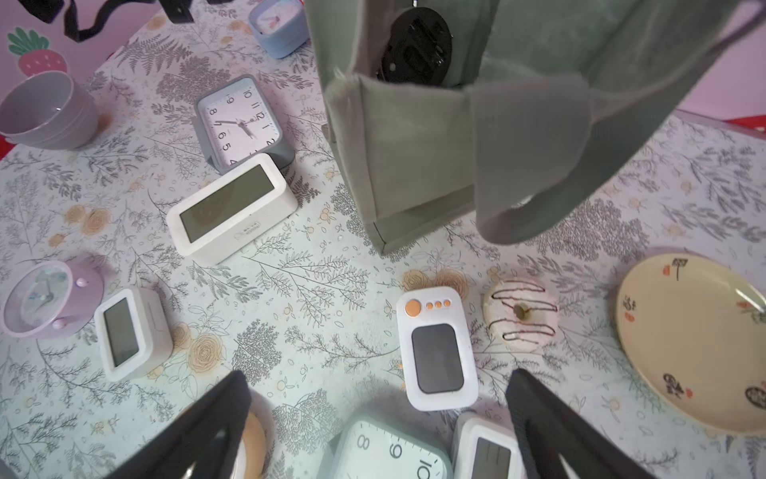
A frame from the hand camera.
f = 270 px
Q: Seen from the wrist camera, should the robot steer its gripper left or right to approach the orange-button alarm clock located at (437, 348)?
A: Right
Q: Pushing the plate located at (695, 339) rightward: does that bring it nearer the image centre?
A: No
Q: If this image were split down the middle into two tiles, which tile would lack the part of the plate located at (695, 339), left or right?
A: Left
